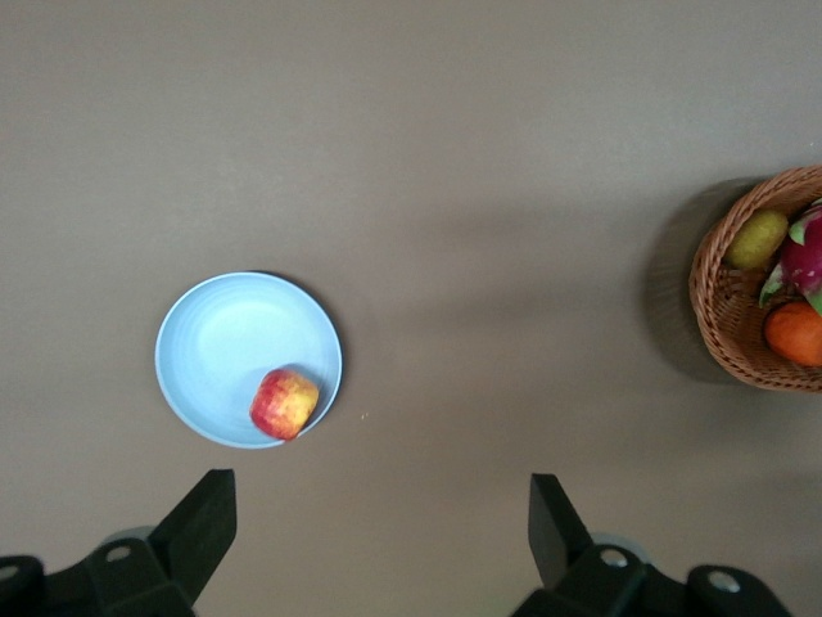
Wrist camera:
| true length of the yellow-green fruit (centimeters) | 6.7 |
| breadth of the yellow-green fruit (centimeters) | 4.3 |
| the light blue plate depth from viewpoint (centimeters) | 55.0 |
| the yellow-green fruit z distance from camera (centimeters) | 51.3 |
